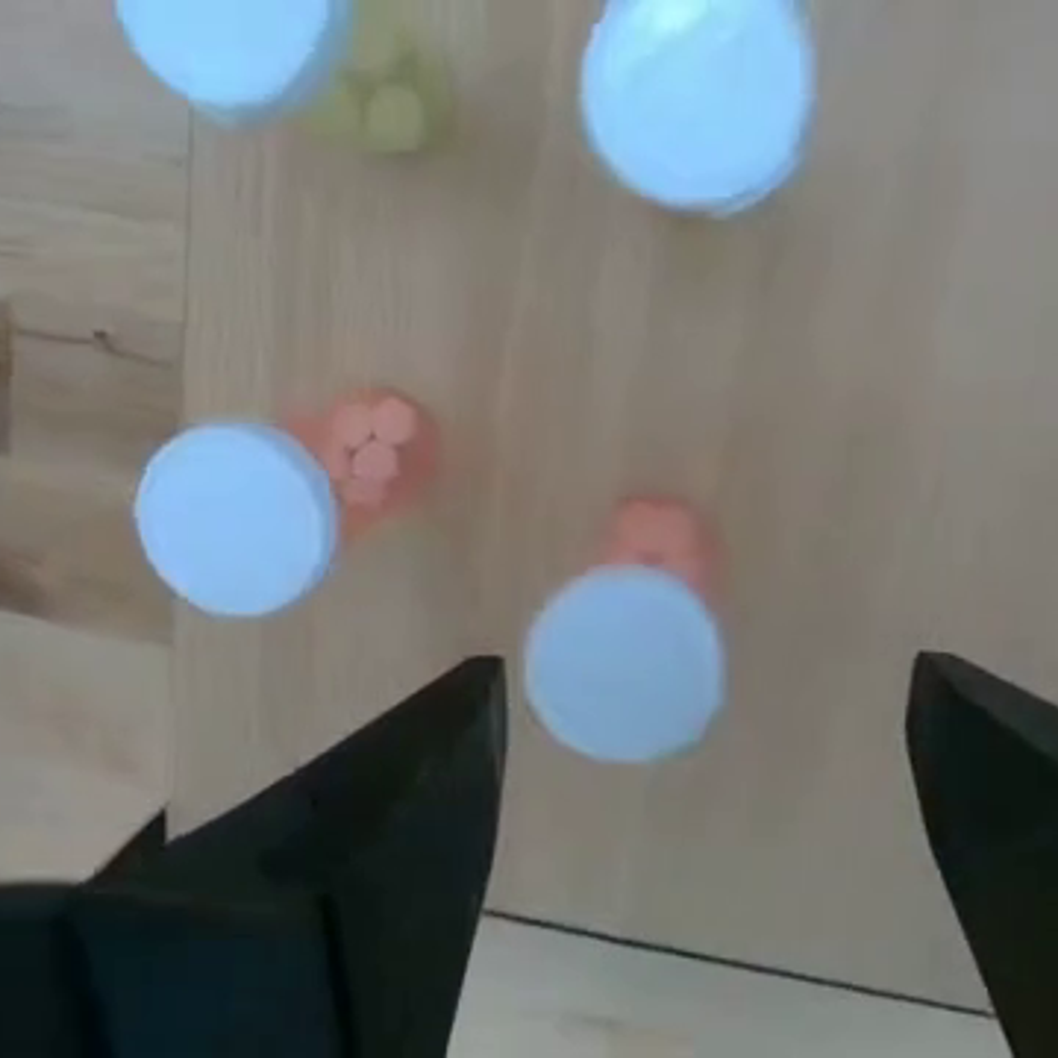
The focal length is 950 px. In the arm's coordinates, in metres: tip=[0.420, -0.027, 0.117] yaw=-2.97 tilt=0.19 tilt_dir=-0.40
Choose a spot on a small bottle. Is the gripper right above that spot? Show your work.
Small bottle: at (263, 495)
Spot straight below the gripper: (720, 649)
Gap right in the image ≈ -0.061 m
Gap up in the image ≈ 0.019 m
Image right, in the arm's axes = (cos(yaw), sin(yaw)) = (cos(-2.97), sin(-2.97)) = (-0.985, -0.171)
Image up, in the arm's axes = (-sin(yaw), cos(yaw)) = (0.171, -0.985)
Move = gap right × image right + gap up × image up = -0.061 × (-0.985, -0.171) + 0.019 × (0.171, -0.985) = (0.063, -0.008) m
Goal = tip + move = (0.420, -0.027) + (0.063, -0.008) = (0.483, -0.035) m
Length of the move = √(0.063² + (-0.008)²) = 0.064 m
Lined up (within 0.02 m)? 0.064 ≥ 0.02, so no
